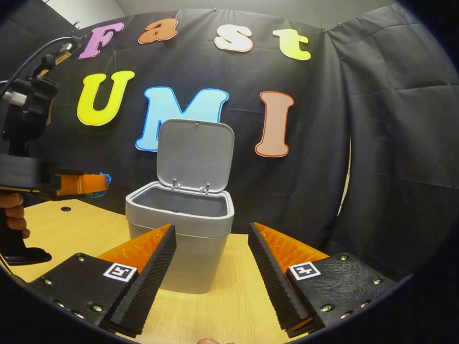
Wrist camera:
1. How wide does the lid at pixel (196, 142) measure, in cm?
19.0
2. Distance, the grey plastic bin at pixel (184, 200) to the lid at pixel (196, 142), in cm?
17.9
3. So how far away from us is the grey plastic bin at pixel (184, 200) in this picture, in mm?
444
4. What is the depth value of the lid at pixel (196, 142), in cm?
42.5
